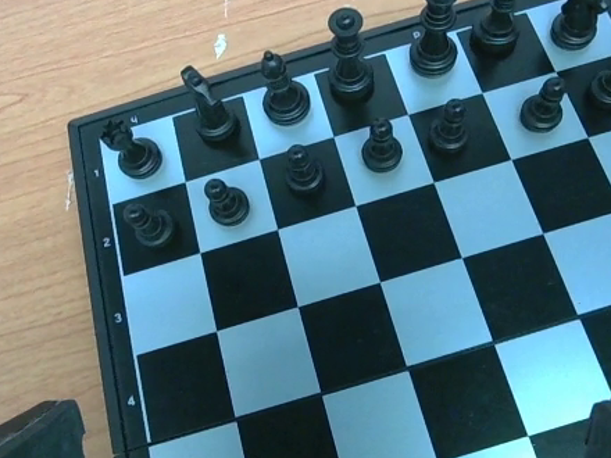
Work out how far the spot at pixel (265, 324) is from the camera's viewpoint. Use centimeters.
20.0
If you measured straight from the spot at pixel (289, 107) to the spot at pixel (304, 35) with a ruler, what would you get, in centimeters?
6.0
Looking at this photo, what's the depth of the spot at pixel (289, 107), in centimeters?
21.9
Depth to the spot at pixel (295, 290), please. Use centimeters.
20.3
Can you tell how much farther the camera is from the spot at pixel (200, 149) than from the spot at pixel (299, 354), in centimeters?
3.3
